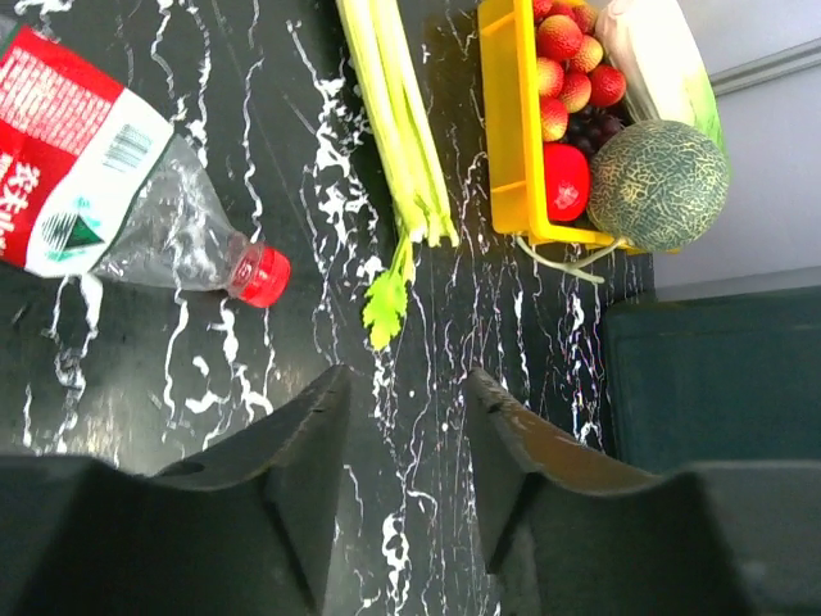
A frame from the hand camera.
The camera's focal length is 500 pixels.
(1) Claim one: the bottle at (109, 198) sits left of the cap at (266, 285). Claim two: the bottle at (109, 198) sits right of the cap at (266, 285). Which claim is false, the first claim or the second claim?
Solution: The second claim
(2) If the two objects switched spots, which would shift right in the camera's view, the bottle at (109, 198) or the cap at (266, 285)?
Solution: The bottle
